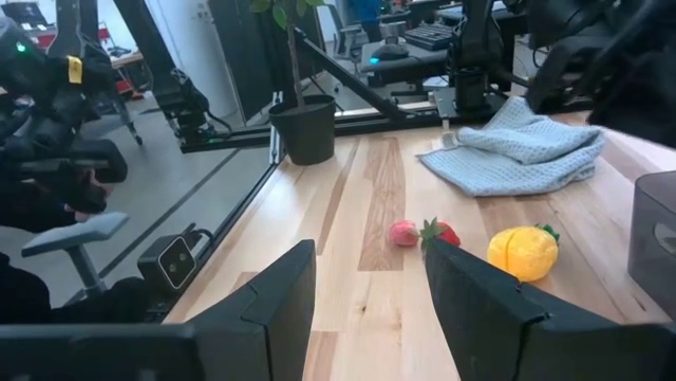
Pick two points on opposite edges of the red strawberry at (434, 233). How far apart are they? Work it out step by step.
True size ≈ 3.2 cm
Edge pixels: (421, 235), (453, 231)
Size in the image = √((453 - 421)² + (235 - 231)²) = 32 px
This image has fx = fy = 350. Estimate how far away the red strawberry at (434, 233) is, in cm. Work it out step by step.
Distance from the camera = focal length · true size / size in the image = 350 · 3.2 / 32 = 35.0 cm
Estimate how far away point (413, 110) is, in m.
0.714
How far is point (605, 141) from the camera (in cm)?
49.7
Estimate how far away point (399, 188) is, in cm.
48.2
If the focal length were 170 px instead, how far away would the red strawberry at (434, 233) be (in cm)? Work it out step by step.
Distance from the camera = focal length · true size / size in the image = 170 · 3.2 / 32 = 17.0 cm
